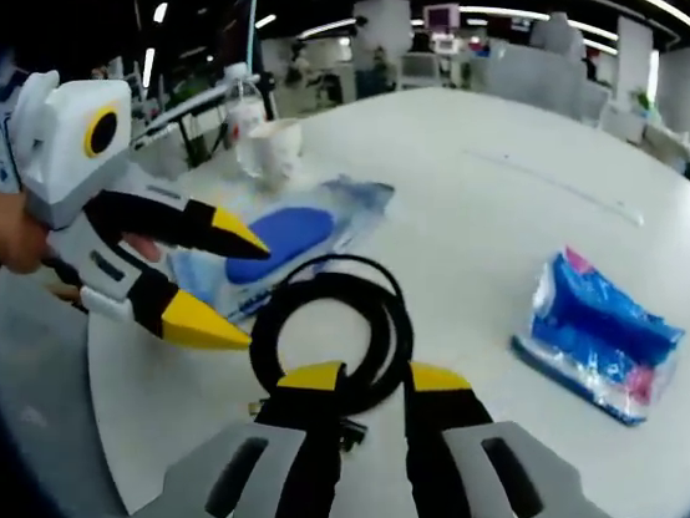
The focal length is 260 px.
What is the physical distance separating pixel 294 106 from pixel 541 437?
4.851m

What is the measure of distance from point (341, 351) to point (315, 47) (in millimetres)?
5255

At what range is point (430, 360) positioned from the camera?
0.146 m

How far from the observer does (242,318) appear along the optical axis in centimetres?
18.5

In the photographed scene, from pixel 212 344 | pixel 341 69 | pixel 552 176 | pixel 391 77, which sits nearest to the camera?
pixel 212 344

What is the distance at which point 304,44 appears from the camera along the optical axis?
3.632 meters

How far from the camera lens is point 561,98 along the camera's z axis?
640 mm

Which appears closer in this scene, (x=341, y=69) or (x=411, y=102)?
(x=411, y=102)

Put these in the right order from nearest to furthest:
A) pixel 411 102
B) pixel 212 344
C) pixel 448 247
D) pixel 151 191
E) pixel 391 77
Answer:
pixel 212 344 → pixel 151 191 → pixel 448 247 → pixel 411 102 → pixel 391 77

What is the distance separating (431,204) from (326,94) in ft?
14.240

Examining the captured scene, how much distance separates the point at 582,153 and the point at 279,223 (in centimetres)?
55.0

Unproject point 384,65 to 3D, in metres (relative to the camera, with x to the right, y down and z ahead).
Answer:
(0.466, -2.582, 2.807)

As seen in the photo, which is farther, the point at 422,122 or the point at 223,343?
the point at 422,122

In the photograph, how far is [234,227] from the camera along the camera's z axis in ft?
0.552

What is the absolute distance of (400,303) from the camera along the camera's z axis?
0.574 feet

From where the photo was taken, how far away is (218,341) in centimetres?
11.5

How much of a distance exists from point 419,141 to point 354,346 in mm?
359

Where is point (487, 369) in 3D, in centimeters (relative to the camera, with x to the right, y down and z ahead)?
(8.4, 6.8, 13.2)

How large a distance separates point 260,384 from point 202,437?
60mm

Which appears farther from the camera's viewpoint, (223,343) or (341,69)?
(341,69)

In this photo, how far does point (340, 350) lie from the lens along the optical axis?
0.530ft

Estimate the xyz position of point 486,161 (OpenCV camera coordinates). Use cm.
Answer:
(19.8, -13.8, 31.7)

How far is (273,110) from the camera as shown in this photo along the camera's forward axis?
0.678 m
